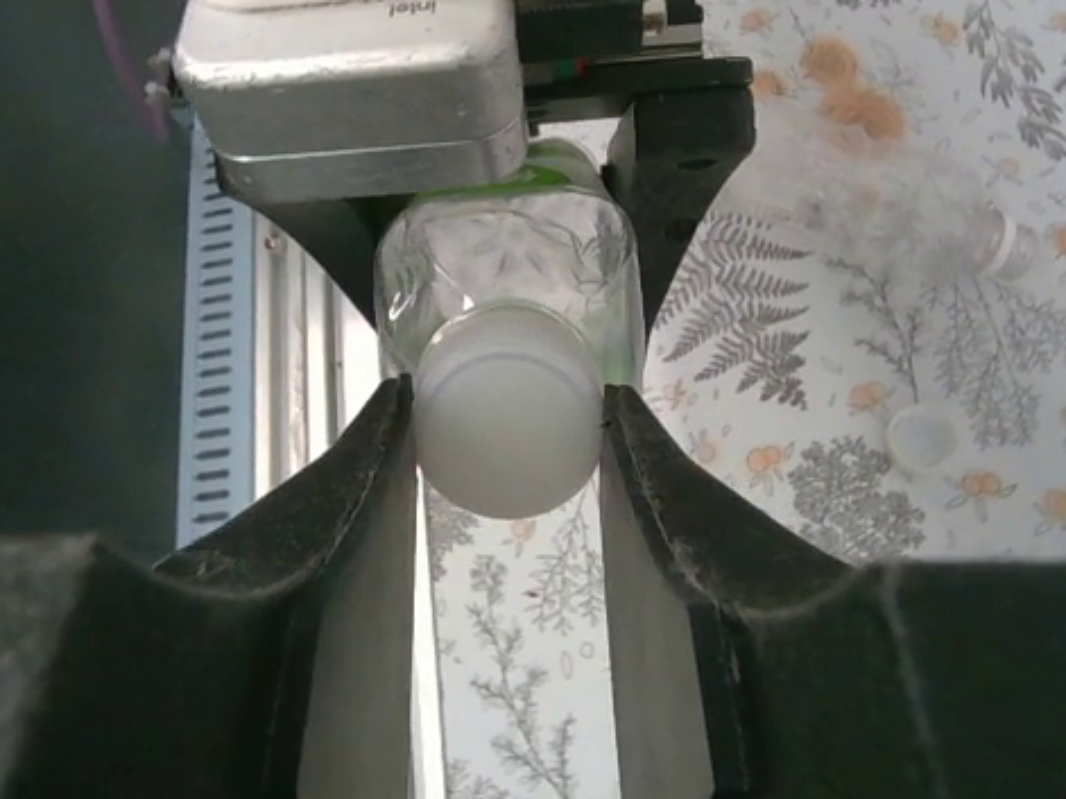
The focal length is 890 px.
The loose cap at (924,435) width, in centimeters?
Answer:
3.2
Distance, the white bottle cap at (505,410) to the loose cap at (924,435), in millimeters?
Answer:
331
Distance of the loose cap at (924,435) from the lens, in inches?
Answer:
16.2
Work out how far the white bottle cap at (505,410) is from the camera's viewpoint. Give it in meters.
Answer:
0.143
